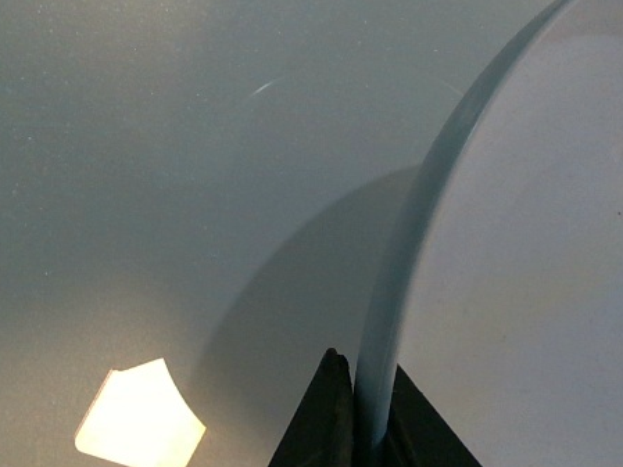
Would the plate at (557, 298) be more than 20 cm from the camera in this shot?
no
